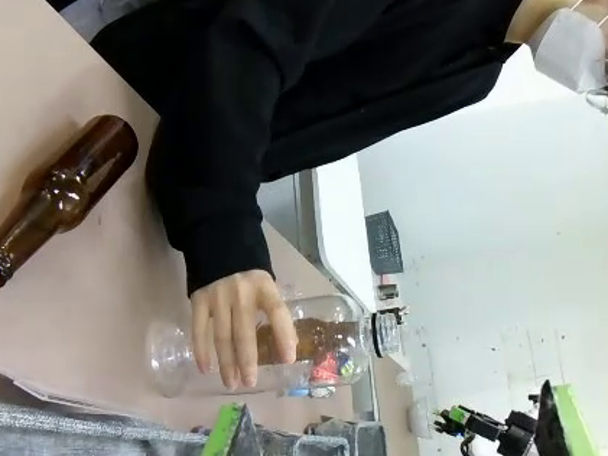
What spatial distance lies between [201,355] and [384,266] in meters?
1.867

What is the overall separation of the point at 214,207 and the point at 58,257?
0.151 m

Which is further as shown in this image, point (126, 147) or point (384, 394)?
point (384, 394)

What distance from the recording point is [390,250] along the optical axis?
7.459 ft

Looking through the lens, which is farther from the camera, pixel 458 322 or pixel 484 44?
pixel 458 322

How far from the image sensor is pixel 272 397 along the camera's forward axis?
29.10 inches

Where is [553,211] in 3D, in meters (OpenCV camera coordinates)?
(1.706, -0.135, 3.306)

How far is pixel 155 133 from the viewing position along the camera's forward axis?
572mm

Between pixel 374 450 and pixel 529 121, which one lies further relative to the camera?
pixel 529 121

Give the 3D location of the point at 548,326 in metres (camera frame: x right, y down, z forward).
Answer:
(1.727, 0.675, 3.377)

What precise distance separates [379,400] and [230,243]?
1610mm

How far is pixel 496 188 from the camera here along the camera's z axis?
10.318 ft

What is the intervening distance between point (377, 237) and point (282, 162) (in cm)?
157.2

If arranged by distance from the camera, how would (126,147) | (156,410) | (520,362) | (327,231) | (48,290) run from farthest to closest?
1. (520,362)
2. (327,231)
3. (156,410)
4. (126,147)
5. (48,290)

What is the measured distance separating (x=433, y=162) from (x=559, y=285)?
1411 mm

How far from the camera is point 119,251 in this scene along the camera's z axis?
467 millimetres

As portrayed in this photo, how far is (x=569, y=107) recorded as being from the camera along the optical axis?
2.483 metres

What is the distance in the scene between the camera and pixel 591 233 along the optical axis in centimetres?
348.0

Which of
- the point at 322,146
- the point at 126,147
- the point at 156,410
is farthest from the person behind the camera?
the point at 322,146

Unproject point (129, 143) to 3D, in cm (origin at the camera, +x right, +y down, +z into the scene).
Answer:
(-15.0, -7.4, 43.2)

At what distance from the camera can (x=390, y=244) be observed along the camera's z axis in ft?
7.469

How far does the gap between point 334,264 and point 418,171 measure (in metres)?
1.922

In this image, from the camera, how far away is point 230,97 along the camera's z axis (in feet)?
1.623
